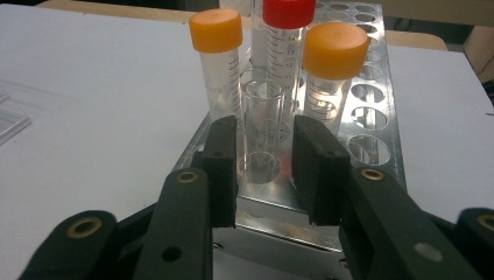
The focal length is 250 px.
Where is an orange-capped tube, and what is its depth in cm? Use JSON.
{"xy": [337, 40], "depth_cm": 8.1}
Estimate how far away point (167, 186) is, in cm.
6.8
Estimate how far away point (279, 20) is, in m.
0.099
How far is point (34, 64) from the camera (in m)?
0.333
